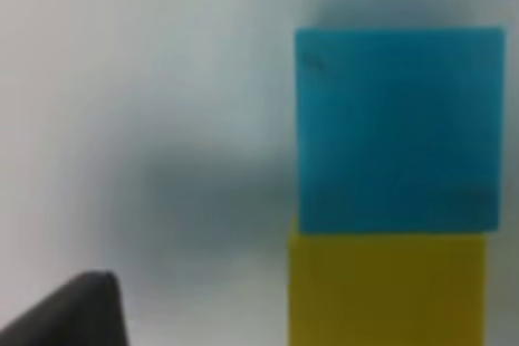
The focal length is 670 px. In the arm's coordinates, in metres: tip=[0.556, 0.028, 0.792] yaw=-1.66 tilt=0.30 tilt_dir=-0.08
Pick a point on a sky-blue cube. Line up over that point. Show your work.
Sky-blue cube: pixel (401, 107)
Going straight down, the gripper lands at: (376, 282)
Gap right in the image: about 0.005 m
Gap up in the image: about 0.034 m
Image right, in the arm's axes = (cos(yaw), sin(yaw)) = (cos(-1.66), sin(-1.66)) = (-0.089, -0.996)
Image up, in the arm's axes = (-sin(yaw), cos(yaw)) = (0.996, -0.089)
Move = gap right * image right + gap up * image up = 0.005 * (-0.089, -0.996) + 0.034 * (0.996, -0.089) = (0.033, -0.008) m
Target = tip + move = (0.556, 0.028) + (0.033, -0.008) = (0.589, 0.020) m
Length of the move = sqrt(0.033^2 + (-0.008)^2) = 0.034 m
Lined up already (within 0.02 m)? 0.034 >= 0.02, so no
